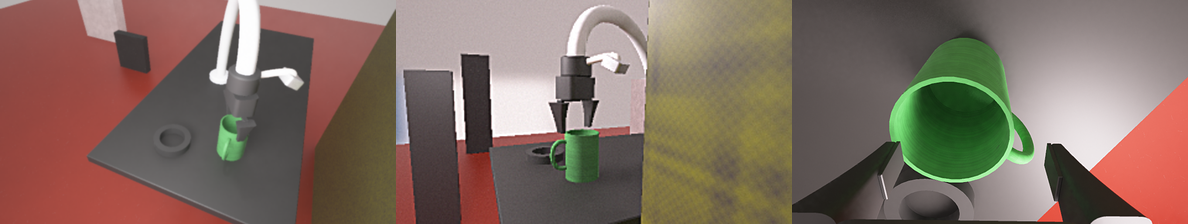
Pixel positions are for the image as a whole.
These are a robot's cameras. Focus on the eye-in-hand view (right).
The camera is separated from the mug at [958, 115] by 26.8 cm.
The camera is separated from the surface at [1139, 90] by 27.0 cm.
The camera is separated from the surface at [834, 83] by 26.5 cm.
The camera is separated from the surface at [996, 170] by 32.0 cm.
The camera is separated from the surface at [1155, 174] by 141.9 cm.
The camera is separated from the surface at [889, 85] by 26.6 cm.
